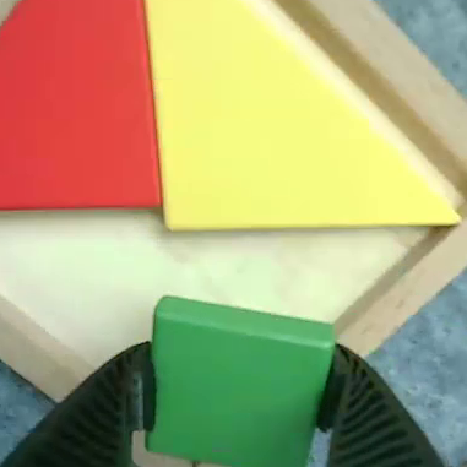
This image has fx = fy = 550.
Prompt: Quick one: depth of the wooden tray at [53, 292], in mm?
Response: 142 mm.

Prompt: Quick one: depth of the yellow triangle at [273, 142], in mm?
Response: 122 mm.

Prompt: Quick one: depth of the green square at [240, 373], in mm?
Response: 114 mm.

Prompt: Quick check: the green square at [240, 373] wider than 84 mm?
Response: No.

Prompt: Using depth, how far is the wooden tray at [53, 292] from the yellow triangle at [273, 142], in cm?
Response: 6.8 cm.

